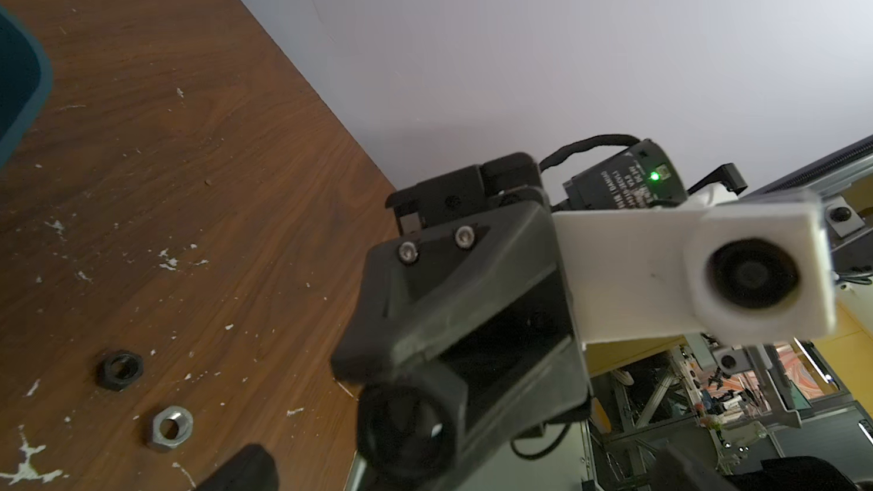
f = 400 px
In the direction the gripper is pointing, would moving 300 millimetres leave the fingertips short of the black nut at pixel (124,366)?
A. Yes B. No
B.
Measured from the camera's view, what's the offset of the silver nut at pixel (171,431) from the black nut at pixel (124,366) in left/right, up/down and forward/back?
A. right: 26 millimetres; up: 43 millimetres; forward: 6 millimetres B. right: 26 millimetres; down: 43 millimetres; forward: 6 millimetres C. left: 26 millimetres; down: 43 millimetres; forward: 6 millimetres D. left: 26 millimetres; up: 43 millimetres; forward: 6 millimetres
B.
